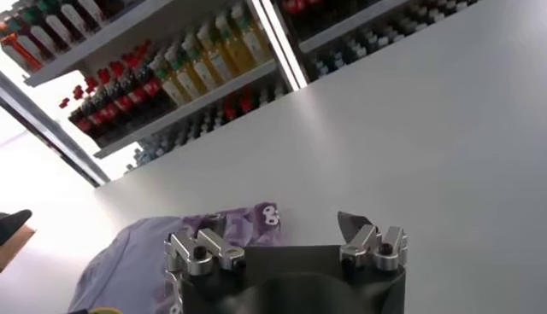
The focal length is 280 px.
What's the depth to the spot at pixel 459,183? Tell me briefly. Looks like 257mm.
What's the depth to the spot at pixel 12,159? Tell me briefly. Looks like 2053mm.
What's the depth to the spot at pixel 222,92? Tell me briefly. Looks like 1079mm.
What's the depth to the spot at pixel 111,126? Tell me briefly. Looks like 1180mm.
